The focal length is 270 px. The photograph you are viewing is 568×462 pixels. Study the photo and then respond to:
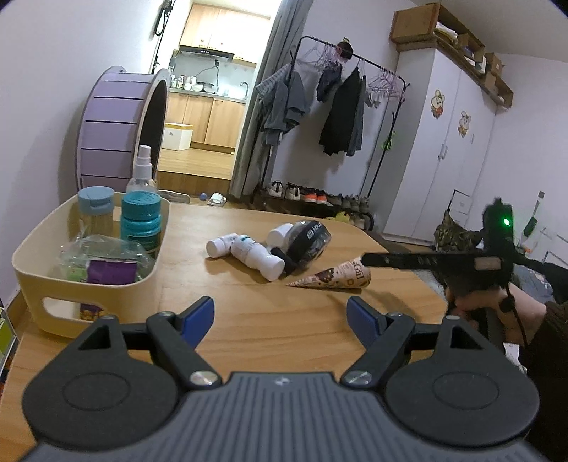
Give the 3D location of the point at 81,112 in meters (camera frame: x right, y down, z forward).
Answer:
(-0.975, -0.616, 0.904)

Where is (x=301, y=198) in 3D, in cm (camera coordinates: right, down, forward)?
(16.7, -32.1, 211.3)

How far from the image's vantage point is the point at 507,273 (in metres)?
0.21

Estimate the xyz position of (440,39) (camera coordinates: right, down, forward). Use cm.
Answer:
(134.2, -168.1, 144.2)

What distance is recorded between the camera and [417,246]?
7.875 feet

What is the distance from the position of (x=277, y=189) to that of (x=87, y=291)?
1.91 meters

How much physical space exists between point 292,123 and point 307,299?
5.621ft

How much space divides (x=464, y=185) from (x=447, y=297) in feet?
8.95

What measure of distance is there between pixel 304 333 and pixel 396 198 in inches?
83.55

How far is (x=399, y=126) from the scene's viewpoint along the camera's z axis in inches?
80.61

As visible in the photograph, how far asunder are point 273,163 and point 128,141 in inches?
55.76

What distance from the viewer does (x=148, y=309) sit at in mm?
188

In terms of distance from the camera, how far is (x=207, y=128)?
3.30 metres

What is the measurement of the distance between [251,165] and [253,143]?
176 mm

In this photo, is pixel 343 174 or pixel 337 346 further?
pixel 343 174

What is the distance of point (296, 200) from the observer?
2130 millimetres

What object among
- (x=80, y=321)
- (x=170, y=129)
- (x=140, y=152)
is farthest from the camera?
(x=170, y=129)

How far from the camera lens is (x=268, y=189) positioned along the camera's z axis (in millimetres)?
2073

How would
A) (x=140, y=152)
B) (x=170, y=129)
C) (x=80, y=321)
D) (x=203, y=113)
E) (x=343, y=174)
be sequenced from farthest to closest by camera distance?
(x=203, y=113), (x=170, y=129), (x=343, y=174), (x=140, y=152), (x=80, y=321)

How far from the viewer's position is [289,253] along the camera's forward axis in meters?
0.37

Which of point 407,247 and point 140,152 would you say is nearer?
point 140,152

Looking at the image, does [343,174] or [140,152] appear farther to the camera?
[343,174]

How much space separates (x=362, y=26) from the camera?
1798 millimetres
